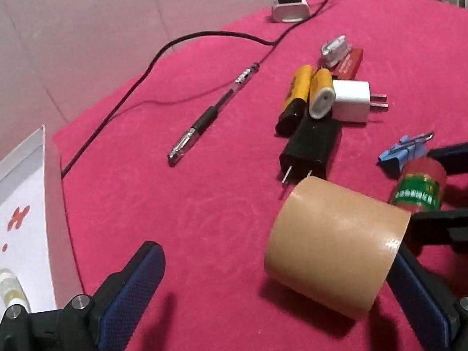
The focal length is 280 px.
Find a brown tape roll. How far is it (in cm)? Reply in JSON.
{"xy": [335, 251], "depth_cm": 9.4}
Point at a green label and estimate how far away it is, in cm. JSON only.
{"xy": [419, 184], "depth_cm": 12.7}
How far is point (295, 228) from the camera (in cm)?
10.3
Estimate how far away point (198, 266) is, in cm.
14.7
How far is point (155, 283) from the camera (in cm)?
10.0
